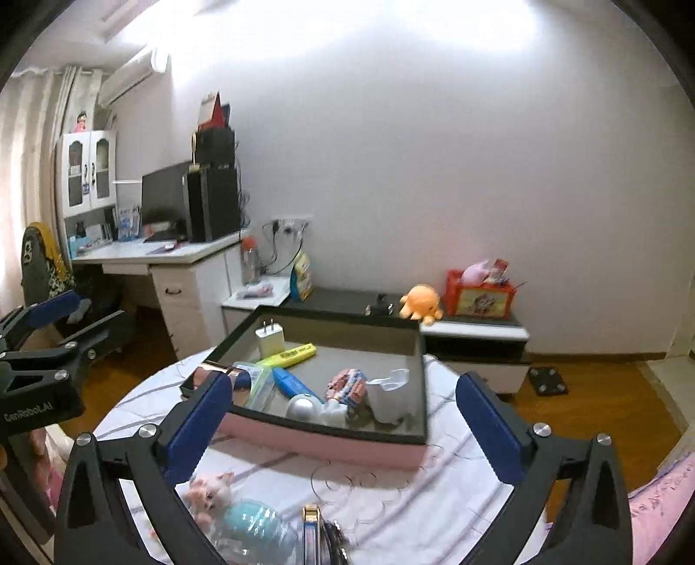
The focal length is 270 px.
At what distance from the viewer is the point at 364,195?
125.9cm

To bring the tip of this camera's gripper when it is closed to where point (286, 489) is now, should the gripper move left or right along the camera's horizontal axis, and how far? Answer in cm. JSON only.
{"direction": "left", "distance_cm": 5.5}

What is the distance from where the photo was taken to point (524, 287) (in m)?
1.252

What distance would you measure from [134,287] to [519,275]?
9.842ft

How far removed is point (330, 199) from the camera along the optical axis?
51.11 inches

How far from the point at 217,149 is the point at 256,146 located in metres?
0.247

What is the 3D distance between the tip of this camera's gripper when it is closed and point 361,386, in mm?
179

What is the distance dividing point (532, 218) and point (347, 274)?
42.17 inches

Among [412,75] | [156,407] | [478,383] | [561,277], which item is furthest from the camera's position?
[561,277]

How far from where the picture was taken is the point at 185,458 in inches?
2.46

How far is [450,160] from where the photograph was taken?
1.101 meters

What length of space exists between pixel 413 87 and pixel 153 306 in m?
2.527

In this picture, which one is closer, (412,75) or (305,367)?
(305,367)

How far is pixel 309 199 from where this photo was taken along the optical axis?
51.91 inches

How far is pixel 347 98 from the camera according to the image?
1066mm

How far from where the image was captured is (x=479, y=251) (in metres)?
1.244

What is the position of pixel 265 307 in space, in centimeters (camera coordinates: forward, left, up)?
(45.6, 13.4, -1.7)

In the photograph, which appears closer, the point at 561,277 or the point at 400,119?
the point at 400,119

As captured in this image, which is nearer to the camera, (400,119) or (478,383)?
(478,383)

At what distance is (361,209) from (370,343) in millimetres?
1006

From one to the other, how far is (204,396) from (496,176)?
4.725ft

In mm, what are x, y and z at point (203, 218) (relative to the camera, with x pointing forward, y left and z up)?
(1116, 659, 377)

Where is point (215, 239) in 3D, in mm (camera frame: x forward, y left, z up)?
(1189, 621, 288)

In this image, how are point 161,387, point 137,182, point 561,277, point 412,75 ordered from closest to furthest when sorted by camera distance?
point 161,387, point 412,75, point 561,277, point 137,182

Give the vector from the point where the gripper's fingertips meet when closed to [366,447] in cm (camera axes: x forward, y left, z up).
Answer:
(9.6, -2.2, -10.4)

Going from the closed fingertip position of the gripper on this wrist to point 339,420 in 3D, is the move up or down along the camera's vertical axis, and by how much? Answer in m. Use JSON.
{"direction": "down", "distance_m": 0.085}

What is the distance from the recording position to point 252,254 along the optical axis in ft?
4.501
